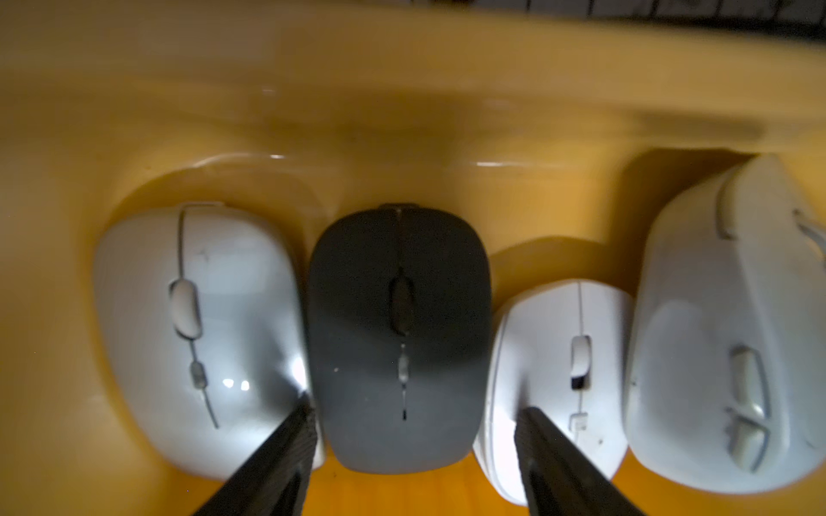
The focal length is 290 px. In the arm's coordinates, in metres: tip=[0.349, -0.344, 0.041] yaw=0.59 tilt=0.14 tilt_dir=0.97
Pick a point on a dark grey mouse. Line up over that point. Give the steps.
Dark grey mouse: pixel (397, 335)
Going straight down, the gripper lands at: (412, 420)
Error right in the image ≈ -0.005 m
Error up in the image ≈ 0.034 m
Image right, in the arm's axes = (cos(yaw), sin(yaw)) = (cos(0.59), sin(0.59)) = (0.831, 0.556)
Image up, in the arm's axes = (-sin(yaw), cos(yaw)) = (-0.556, 0.831)
Move = error right * image right + error up * image up = -0.005 * (0.831, 0.556) + 0.034 * (-0.556, 0.831) = (-0.023, 0.025) m
Goal = tip + move = (0.349, -0.344) + (-0.023, 0.025) = (0.326, -0.319) m
Length of the move = sqrt((-0.023)^2 + 0.025^2) = 0.034 m
Already lined up (within 0.02 m)? 0.034 >= 0.02, so no
